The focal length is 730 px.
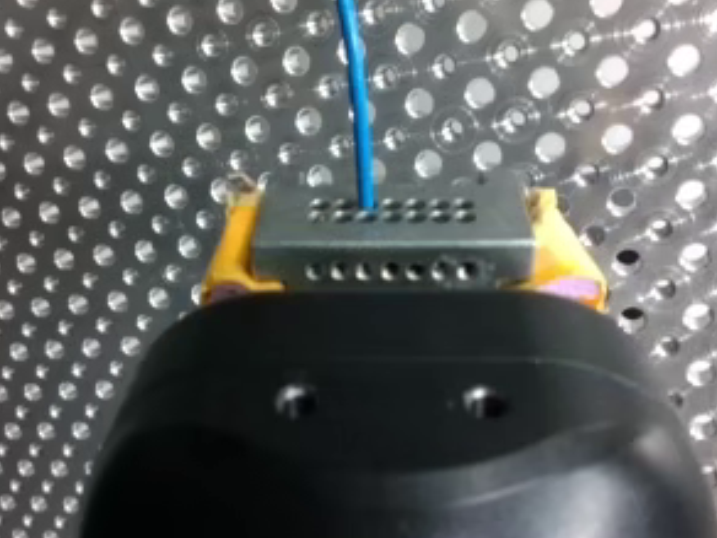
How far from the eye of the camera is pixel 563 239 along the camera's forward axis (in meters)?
0.118

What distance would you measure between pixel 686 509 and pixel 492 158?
185mm

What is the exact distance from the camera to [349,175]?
259mm

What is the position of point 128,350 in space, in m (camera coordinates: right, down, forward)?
(-0.098, 0.035, 0.316)

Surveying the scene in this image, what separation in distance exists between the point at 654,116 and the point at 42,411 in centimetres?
28.6

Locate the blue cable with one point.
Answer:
(352, 82)

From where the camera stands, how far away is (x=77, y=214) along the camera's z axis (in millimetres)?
300

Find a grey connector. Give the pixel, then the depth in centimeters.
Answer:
[396, 229], 11.2 centimeters

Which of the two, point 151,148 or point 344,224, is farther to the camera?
point 151,148

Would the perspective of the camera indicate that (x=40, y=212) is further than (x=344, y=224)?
Yes

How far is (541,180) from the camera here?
0.783ft

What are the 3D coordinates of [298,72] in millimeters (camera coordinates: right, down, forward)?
(-21, -67, 253)

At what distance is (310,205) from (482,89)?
0.134 meters

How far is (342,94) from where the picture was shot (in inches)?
9.84

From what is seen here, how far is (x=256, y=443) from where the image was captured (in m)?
0.064

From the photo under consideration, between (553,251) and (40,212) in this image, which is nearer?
(553,251)

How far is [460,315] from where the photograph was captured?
7.7cm

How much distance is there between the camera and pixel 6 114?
295 mm
